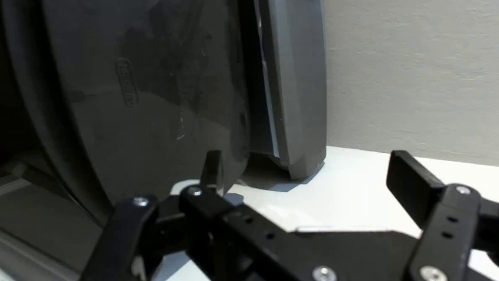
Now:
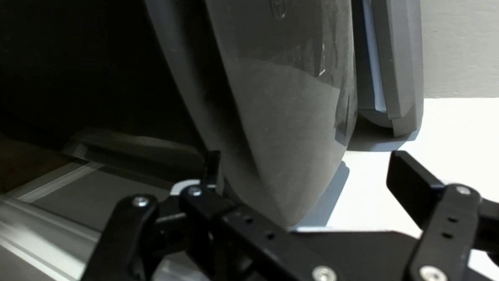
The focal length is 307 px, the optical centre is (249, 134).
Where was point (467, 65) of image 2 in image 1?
[367, 123]
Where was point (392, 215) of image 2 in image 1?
hidden
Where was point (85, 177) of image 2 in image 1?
[23, 188]
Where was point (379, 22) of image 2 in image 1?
[273, 89]
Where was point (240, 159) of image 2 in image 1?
[96, 196]
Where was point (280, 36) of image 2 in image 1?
[132, 117]
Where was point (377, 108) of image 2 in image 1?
[274, 154]
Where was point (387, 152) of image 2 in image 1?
[281, 191]
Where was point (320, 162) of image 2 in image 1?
hidden
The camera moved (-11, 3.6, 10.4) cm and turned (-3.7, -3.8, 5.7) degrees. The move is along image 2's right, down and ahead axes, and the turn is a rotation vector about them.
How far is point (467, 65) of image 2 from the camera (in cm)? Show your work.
Same point in image 1: (367, 123)
Lens distortion: small
Without the rotation = (367, 123) rotated by (3.7, 3.8, -5.7) degrees = (389, 89)
Disparity in x = 389 - 467 = -78 px
Pixels from centre = 389 - 249 = 140 px
Depth = (focal length · move right - pixels from centre · move ahead) / disparity = (307 · (-11) - 140 · 10.4) / (-78) = (-3377 - 1456) / (-78) = -4833 / (-78) = 62.0 cm
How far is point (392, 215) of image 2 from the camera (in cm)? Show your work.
Same point in image 1: hidden, so can't triangulate
Depth by eye ≈ 36.9 cm
